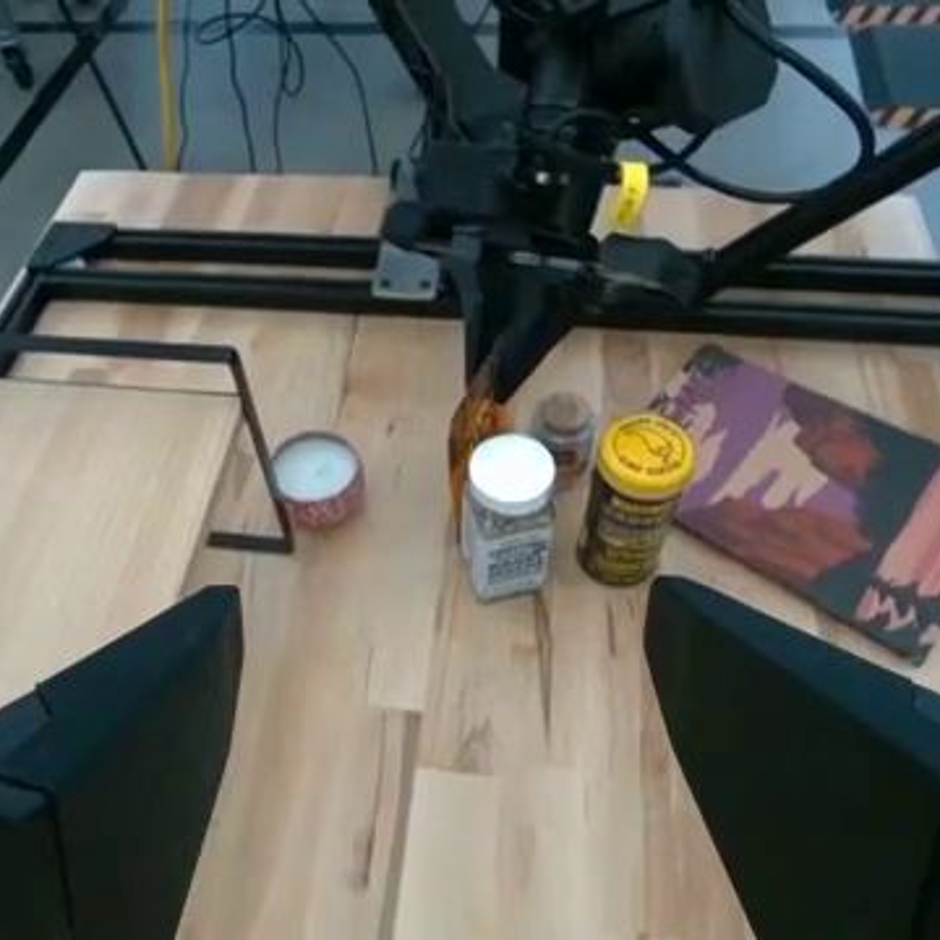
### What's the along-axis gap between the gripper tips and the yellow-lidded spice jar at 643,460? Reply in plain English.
Ignoring sideways offset, the yellow-lidded spice jar at 643,460 is ahead of the fingertips along the gripper's pointing direction by 31.7 centimetres.

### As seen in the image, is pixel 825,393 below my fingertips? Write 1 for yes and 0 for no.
0.

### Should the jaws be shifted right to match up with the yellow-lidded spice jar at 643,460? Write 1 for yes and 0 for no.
1

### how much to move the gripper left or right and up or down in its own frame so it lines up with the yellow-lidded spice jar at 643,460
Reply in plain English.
To center the yellow-lidded spice jar at 643,460 on the tool axis, the gripper moves 12.7 centimetres to the right and 8.5 centimetres down.

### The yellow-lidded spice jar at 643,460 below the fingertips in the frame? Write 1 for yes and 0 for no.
0.

